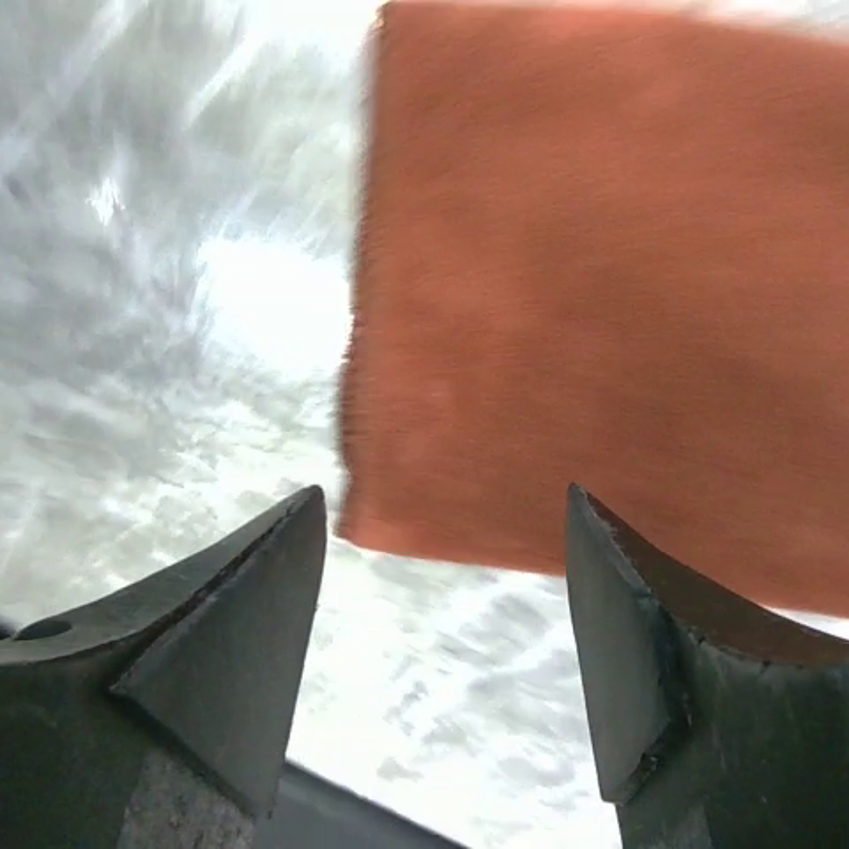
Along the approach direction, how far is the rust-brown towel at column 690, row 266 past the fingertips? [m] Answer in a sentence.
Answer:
Along the tool axis, the rust-brown towel at column 690, row 266 sits beyond the tool tip by 0.073 meters.
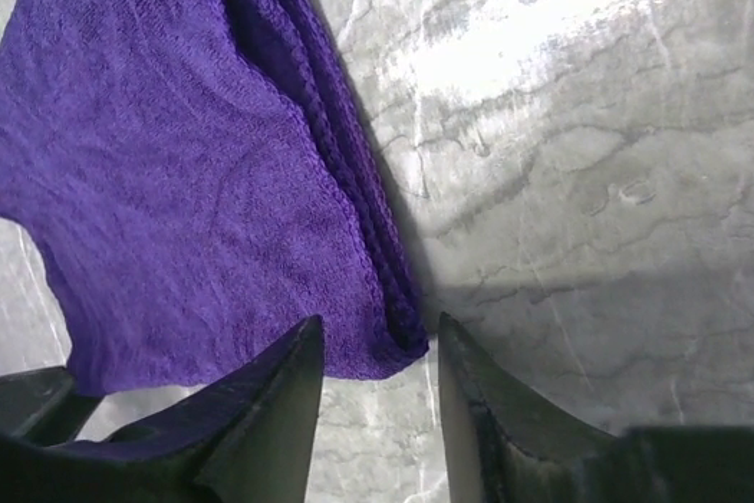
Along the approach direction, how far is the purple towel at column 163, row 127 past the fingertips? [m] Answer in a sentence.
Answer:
Along the tool axis, the purple towel at column 163, row 127 sits beyond the tool tip by 0.069 meters.
